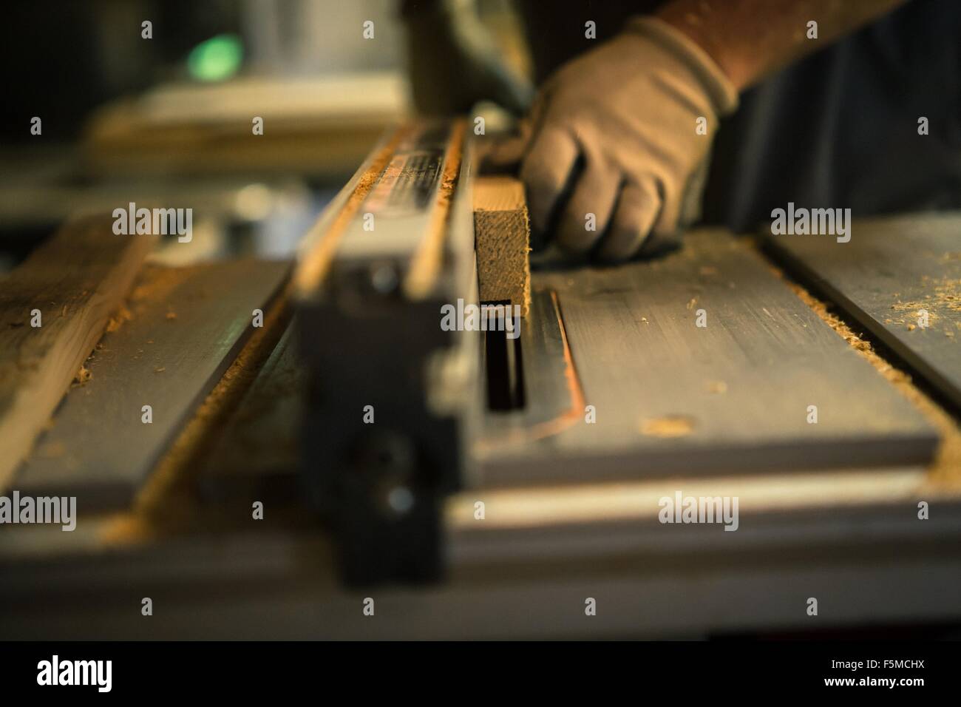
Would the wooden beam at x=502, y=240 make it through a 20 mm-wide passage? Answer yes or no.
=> no
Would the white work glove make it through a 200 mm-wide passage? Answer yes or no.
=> yes
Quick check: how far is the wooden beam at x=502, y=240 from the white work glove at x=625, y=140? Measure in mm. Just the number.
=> 147
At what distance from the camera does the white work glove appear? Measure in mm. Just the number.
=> 796
